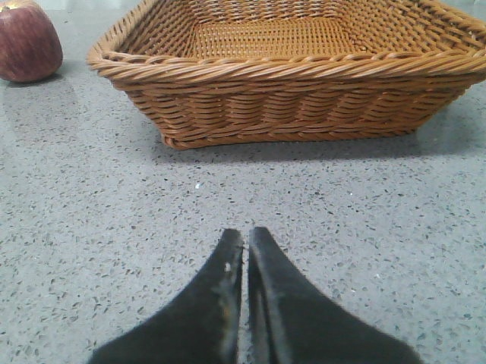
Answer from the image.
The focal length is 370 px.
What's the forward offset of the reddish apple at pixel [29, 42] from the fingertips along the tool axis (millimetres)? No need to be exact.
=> 247
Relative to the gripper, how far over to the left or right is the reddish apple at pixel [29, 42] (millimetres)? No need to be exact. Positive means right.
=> -180
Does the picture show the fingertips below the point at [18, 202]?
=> yes
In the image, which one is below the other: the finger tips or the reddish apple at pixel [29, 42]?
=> the finger tips
